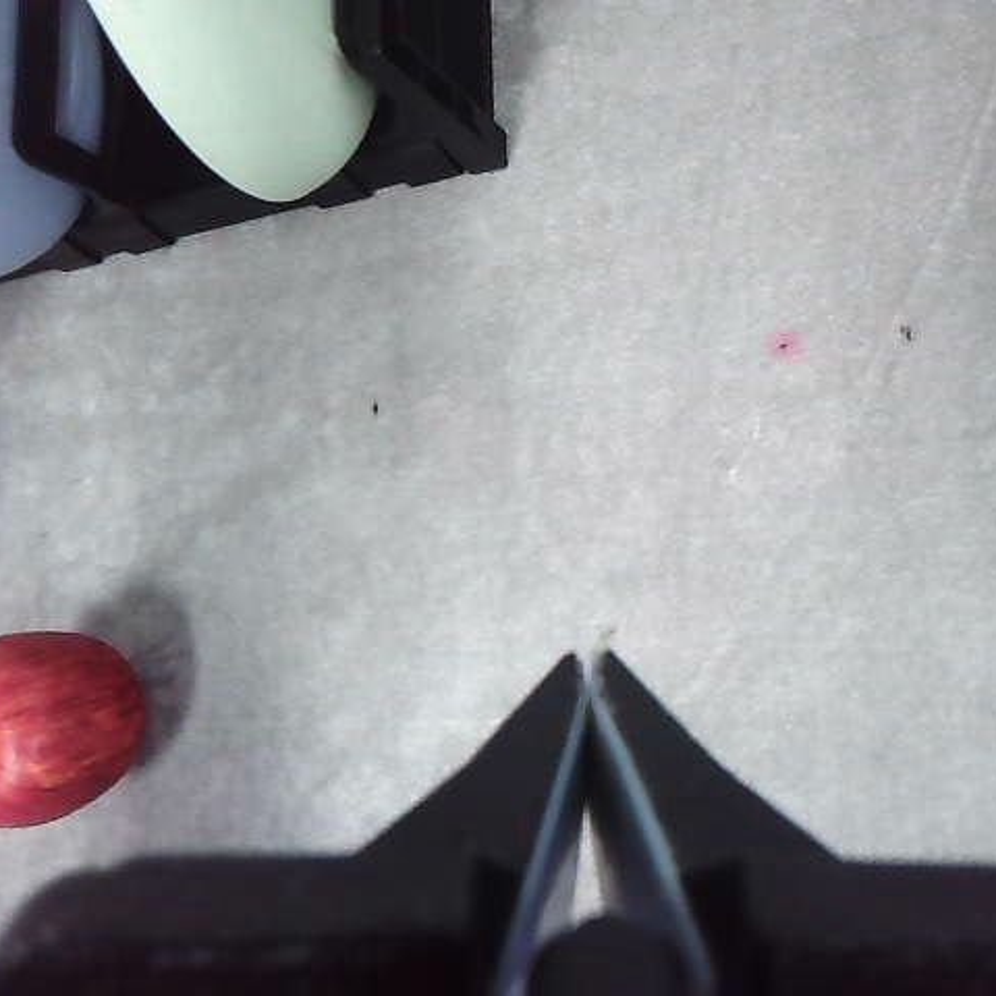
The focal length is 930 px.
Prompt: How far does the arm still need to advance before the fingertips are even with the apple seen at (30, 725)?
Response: Approx. 17.0 cm.

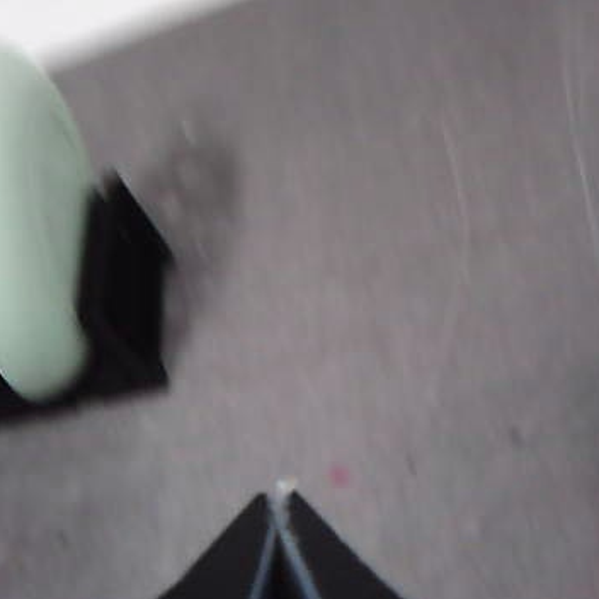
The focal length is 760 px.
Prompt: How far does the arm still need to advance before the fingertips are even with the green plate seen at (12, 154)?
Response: Approx. 24.7 cm.

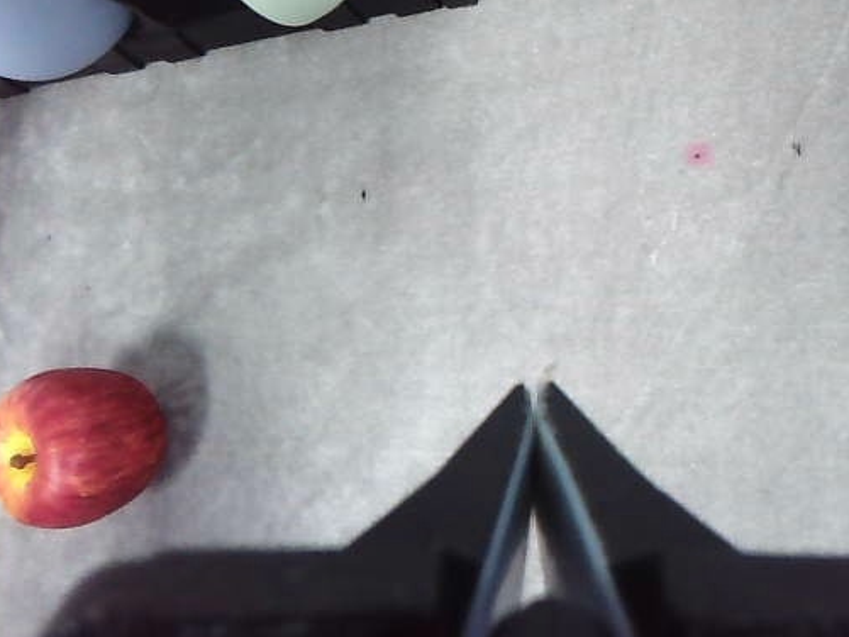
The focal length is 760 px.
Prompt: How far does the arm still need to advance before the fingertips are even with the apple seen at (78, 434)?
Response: Approx. 17.2 cm.

